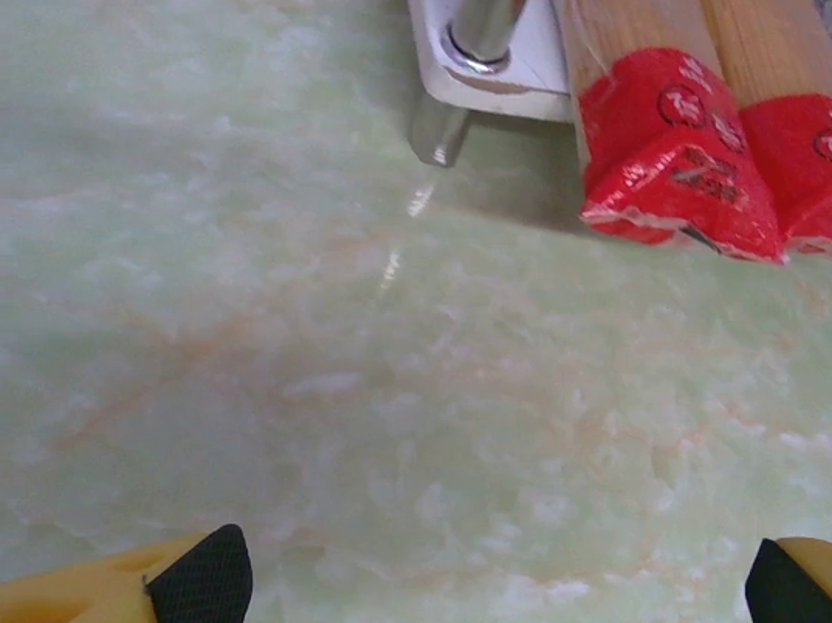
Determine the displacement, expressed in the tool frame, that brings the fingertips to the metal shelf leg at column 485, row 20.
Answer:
left: 0.8 centimetres; up: 6.6 centimetres; forward: 19.4 centimetres
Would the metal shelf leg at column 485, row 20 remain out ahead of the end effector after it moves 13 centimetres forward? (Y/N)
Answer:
Y
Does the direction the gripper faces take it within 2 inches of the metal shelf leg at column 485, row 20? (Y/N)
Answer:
N
